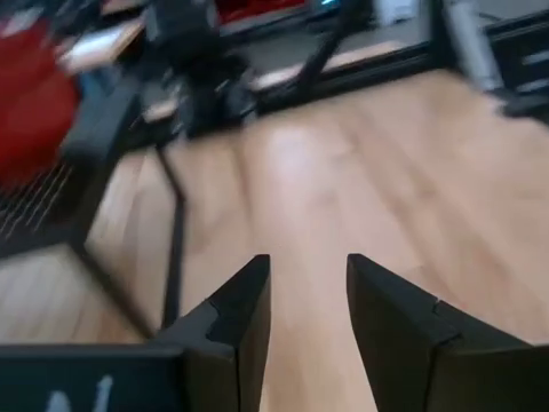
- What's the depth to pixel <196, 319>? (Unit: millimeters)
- I'd estimate 67 mm.
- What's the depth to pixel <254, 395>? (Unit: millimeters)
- I'd estimate 79 mm.
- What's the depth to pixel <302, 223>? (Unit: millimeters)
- I'd estimate 358 mm.
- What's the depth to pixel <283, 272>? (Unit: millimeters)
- I'd estimate 314 mm.
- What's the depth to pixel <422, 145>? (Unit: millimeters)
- I'd estimate 417 mm.
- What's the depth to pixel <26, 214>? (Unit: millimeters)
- I'd estimate 208 mm.
